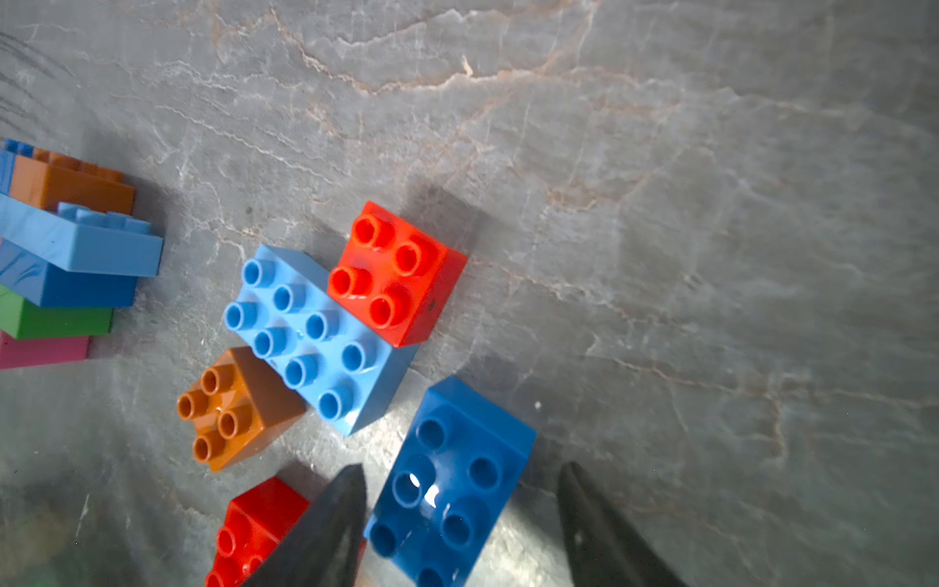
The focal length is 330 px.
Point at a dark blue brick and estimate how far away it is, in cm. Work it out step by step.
Pixel: (472, 437)
Edges: (394, 463), (501, 512)
Size in the image = √((501 - 394)² + (512 - 463)²) = 118 px
Actual size ≈ 3.1 cm
Distance from the camera = focal length · actual size / size in the image = 330 · 3.1 / 118 = 8.7 cm
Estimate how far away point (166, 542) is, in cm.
15.8
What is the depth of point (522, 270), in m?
0.104
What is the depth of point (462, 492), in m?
0.085
